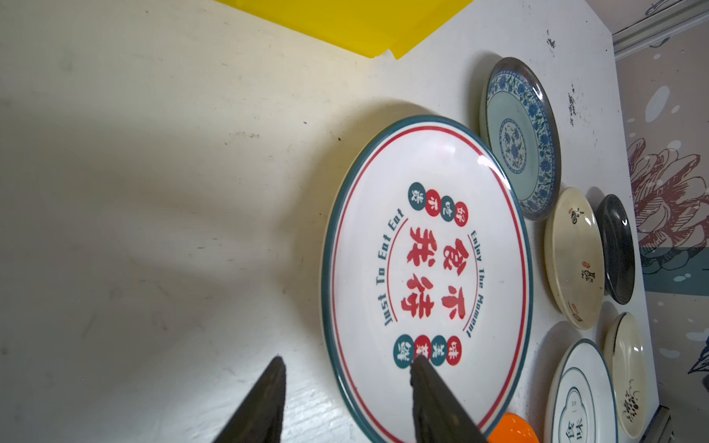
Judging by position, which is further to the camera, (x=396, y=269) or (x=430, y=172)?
(x=430, y=172)

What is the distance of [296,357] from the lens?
132 mm

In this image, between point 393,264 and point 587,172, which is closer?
point 393,264

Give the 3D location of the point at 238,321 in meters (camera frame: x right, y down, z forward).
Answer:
(-0.053, 0.043, 0.118)

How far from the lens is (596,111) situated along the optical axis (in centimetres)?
46.1

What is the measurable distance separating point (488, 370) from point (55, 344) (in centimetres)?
24.5

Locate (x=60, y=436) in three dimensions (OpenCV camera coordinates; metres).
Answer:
(-0.098, 0.067, 0.085)

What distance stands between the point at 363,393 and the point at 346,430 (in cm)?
2.9

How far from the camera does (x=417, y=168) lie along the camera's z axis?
184mm

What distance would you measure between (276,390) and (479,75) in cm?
29.2

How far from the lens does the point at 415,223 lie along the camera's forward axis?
184mm

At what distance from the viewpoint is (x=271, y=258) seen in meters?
0.128

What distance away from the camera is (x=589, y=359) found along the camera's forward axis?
1.011ft

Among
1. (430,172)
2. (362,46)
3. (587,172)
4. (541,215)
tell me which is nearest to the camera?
(362,46)

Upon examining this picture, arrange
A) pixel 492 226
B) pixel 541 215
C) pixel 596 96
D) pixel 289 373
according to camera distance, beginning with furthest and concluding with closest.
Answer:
pixel 596 96, pixel 541 215, pixel 492 226, pixel 289 373

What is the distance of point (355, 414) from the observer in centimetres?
12.2

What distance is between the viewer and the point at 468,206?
8.63 inches

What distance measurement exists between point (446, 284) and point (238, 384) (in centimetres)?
14.8

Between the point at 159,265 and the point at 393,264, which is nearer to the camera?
the point at 159,265

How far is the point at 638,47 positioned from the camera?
577 mm

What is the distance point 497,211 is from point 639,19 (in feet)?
2.261

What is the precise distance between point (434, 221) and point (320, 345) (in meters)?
0.114

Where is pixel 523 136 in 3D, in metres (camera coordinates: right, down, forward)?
(0.185, -0.088, 0.292)
